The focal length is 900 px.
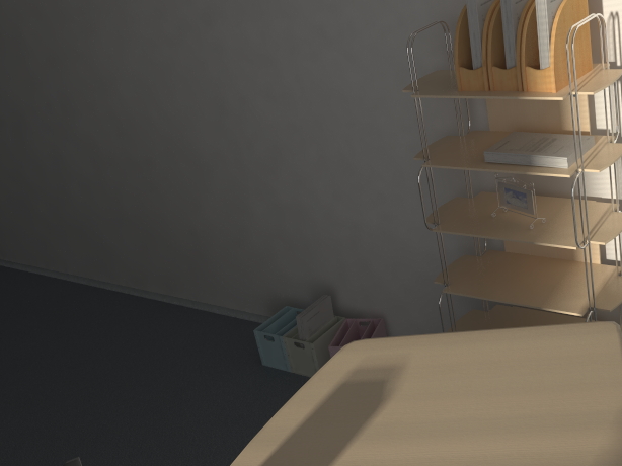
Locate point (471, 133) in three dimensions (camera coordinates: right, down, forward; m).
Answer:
(0.59, -0.37, 3.30)

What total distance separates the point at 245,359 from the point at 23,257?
2.37 meters

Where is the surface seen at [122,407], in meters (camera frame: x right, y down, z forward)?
(-0.88, 0.82, 4.23)

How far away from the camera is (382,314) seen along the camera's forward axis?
416 centimetres

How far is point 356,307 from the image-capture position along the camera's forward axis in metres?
4.25

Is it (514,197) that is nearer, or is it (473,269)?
(514,197)

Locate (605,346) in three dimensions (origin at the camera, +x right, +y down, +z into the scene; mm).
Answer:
(413, 160, 1239)

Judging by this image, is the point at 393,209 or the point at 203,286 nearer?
the point at 393,209

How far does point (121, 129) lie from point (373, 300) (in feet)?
5.51

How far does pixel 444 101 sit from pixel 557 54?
31.2 inches

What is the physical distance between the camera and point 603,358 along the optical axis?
122 centimetres

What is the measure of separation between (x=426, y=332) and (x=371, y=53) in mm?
1282

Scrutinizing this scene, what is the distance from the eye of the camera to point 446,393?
122cm

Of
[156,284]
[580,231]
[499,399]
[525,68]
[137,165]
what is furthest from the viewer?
[156,284]

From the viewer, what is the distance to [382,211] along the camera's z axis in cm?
388

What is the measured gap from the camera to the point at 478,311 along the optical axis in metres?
3.59

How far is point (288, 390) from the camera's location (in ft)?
13.3

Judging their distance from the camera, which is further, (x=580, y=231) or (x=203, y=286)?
(x=203, y=286)

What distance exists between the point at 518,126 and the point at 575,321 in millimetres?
786

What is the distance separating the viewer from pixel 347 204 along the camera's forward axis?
3993 mm

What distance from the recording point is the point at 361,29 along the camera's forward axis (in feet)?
11.6

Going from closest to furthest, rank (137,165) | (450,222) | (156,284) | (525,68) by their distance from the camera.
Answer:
(525,68) < (450,222) < (137,165) < (156,284)

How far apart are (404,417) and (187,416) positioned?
9.81 feet
